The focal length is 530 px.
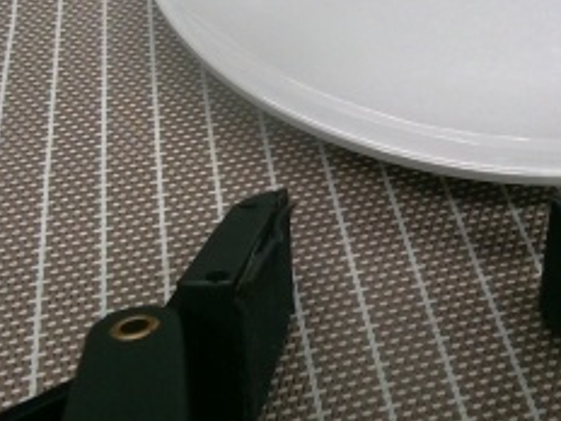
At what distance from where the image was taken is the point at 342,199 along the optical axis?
0.392 feet

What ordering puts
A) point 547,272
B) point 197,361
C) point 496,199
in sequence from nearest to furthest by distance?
point 197,361 → point 547,272 → point 496,199

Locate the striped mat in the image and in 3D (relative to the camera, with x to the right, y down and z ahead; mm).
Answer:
(37,156), at (-57, -13, 137)

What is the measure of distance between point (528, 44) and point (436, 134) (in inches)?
2.05

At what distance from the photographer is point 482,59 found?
0.426ft

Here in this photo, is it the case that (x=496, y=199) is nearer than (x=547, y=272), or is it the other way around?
(x=547, y=272)

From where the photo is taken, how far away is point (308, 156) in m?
0.127

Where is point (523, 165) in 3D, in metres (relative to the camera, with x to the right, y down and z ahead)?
(0.047, -0.009, 0.096)

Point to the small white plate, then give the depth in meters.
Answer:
(509, 22), 0.135 meters

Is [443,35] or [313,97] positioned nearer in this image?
[313,97]

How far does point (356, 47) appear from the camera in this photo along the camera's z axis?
0.136 m

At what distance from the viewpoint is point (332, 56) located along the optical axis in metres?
0.135

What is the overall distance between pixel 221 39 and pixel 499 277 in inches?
3.21

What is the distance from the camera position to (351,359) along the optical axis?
101mm

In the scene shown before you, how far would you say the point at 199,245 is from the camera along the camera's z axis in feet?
0.388

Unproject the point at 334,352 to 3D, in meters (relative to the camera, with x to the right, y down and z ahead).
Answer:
(0.011, 0.028, 0.102)

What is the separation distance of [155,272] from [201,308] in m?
0.049

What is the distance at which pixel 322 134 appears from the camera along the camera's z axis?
0.107m

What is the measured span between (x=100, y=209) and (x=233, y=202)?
0.098 ft
